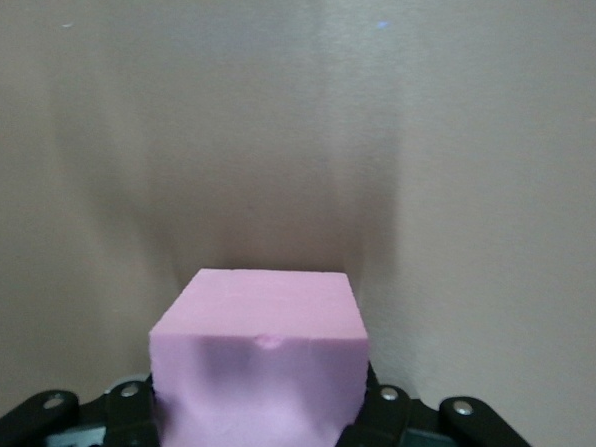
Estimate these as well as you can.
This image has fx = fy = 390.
- What's the camera depth reading for pixel x=421, y=439?
(A) 6.7 inches
(B) 2.4 inches
(C) 4.0 inches
- C
- What's the camera depth reading for pixel x=193, y=145?
(A) 6.4 inches
(B) 18.0 inches
(C) 10.7 inches
- A
- What's the camera depth reading for pixel x=269, y=235?
(A) 3.1 inches
(B) 6.6 inches
- B
- What's the camera depth reading for pixel x=290, y=44?
(A) 6.0 inches
(B) 9.2 inches
- A
- What's the camera depth reading for pixel x=186, y=346?
(A) 2.7 inches
(B) 7.0 inches
(C) 4.4 inches
- C
- What's the camera depth reading for pixel x=433, y=397?
(A) 7.0 inches
(B) 12.9 inches
- A
- Determine the distance from pixel x=421, y=439 to pixel x=433, y=397.
(A) 6.6 inches
(B) 3.3 inches
(C) 1.7 inches
(D) 12.9 inches
- B
- I need the actual distance from pixel x=290, y=44 to pixel x=193, y=145, not the on-screen one.
(A) 1.3 inches
(B) 0.7 inches
(C) 2.2 inches
- C
